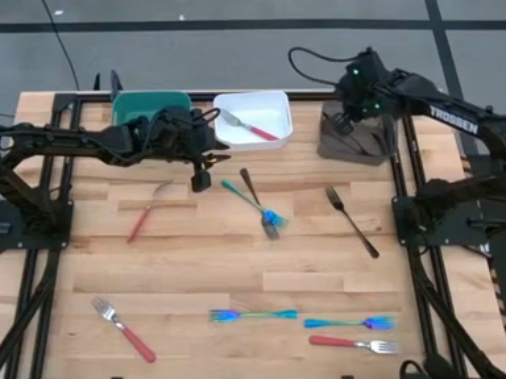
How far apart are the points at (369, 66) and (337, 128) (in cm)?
16.4
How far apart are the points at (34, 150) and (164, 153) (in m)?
0.25
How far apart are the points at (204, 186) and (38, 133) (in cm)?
33.2
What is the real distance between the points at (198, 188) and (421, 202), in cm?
48.9
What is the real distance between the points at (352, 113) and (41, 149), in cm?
66.3
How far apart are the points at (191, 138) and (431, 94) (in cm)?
46.5
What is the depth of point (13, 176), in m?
0.80
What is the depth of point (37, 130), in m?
0.71
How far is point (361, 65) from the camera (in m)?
0.85
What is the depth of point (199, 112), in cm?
92.3
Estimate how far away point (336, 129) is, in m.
0.96
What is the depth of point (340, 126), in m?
0.96
